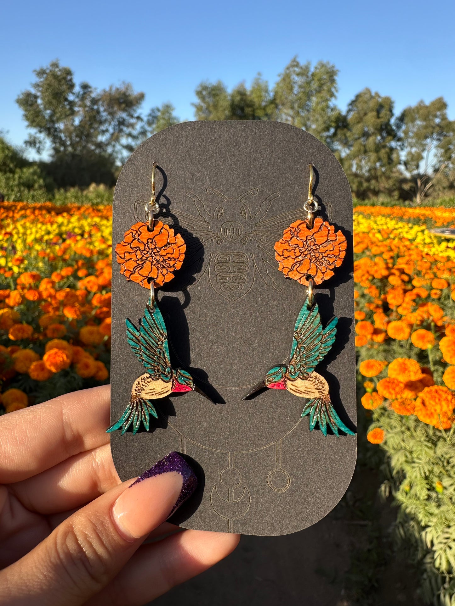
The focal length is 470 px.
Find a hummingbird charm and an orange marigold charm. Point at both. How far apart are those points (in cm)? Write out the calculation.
Hummingbird charm: pixel (155, 372), depth ≈ 12.5 cm
Orange marigold charm: pixel (310, 251), depth ≈ 12.2 cm
Difference in the image plane ≈ 5.1 cm
Depth difference = 12.5 - 12.2 = 0.3 cm
Distance = √(difference in the image plane² + depth difference²) = √(5.1² + 0.3²) = 5.1 cm
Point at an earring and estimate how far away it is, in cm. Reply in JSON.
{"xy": [150, 336], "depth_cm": 12.5}
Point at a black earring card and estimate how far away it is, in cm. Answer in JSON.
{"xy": [238, 324], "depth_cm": 12.9}
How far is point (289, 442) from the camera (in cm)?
12.7
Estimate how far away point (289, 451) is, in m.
0.127
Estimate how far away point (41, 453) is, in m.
0.149
